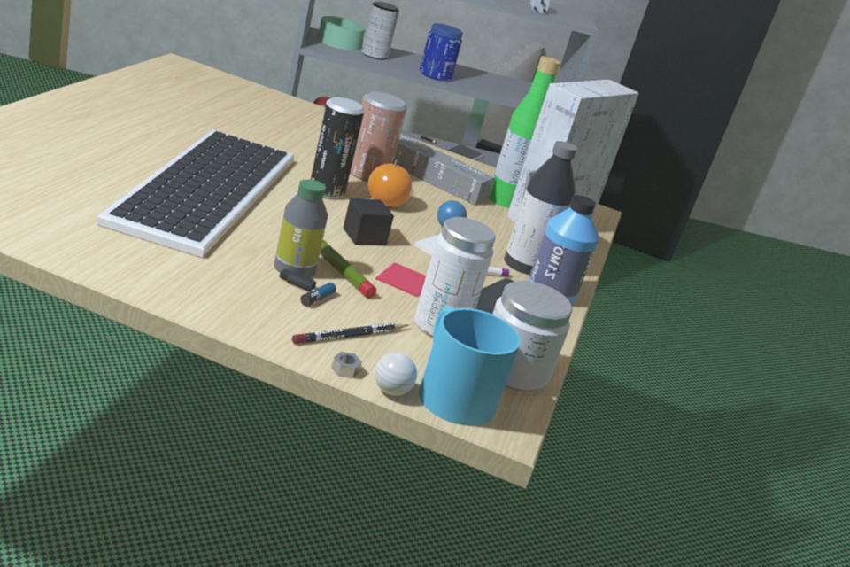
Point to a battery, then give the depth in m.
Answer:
(318, 294), 1.056 m

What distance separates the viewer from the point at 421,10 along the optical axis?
333.5 centimetres

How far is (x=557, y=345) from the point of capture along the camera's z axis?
0.988m

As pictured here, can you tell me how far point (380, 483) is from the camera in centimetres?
186.7

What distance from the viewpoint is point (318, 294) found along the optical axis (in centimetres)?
105.6

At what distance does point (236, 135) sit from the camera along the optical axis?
1440mm

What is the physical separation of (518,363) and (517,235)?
0.310 meters

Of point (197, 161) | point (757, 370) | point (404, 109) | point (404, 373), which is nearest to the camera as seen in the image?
point (404, 373)

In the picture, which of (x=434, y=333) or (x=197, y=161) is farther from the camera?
(x=197, y=161)

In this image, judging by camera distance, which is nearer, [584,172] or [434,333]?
[434,333]

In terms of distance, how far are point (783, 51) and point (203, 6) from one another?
2096 mm

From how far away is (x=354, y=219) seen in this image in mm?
1214

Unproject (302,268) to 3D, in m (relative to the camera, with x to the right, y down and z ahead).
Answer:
(-0.143, -0.017, 1.096)

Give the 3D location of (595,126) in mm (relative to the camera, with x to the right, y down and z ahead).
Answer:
(249, -230, 1370)

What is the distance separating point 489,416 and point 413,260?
0.335m

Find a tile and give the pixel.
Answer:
(403, 279)

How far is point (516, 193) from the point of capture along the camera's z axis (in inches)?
55.34

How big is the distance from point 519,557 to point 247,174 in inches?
36.82

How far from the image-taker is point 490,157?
2.446 metres
